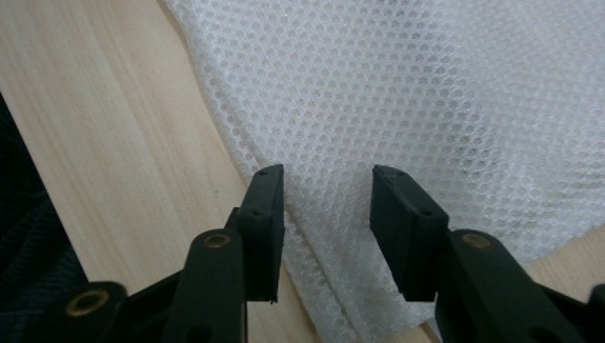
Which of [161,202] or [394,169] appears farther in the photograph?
[161,202]

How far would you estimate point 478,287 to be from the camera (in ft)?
0.174

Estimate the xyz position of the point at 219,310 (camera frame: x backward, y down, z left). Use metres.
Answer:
(-0.049, 0.022, 0.013)

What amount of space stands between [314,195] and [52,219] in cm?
13.1

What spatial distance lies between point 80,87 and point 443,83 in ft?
0.468

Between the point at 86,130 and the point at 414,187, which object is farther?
the point at 86,130

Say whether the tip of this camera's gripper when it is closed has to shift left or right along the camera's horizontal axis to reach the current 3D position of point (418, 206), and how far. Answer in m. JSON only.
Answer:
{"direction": "right", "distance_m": 0.018}

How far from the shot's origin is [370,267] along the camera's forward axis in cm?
9.9

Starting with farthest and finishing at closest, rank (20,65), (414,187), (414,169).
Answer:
(20,65)
(414,169)
(414,187)

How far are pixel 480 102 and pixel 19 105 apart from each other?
18.1 centimetres

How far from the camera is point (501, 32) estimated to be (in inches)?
4.80

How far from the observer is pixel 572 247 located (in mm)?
115

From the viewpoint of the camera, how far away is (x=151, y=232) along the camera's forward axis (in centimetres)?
11.9

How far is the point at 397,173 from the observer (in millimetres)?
90

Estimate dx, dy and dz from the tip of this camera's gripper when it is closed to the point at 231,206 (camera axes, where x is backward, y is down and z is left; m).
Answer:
(-0.007, 0.007, 0.036)

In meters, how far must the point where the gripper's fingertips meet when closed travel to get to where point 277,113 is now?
0.033

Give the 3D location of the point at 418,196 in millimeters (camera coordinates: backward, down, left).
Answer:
(-77, 6, -29)

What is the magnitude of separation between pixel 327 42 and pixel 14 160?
0.539ft

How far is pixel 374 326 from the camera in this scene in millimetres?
98

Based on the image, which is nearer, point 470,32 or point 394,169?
point 394,169

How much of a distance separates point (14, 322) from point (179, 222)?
9.9cm

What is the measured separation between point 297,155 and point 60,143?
0.097 metres

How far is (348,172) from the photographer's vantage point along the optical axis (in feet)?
0.331

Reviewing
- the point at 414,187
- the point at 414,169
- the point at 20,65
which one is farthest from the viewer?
the point at 20,65

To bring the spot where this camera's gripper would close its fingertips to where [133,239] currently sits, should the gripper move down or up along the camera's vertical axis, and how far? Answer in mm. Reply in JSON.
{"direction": "down", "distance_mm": 20}

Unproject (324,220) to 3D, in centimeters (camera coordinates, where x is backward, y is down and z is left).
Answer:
(-10.0, 1.6, -0.7)

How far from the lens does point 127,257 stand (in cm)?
11.9
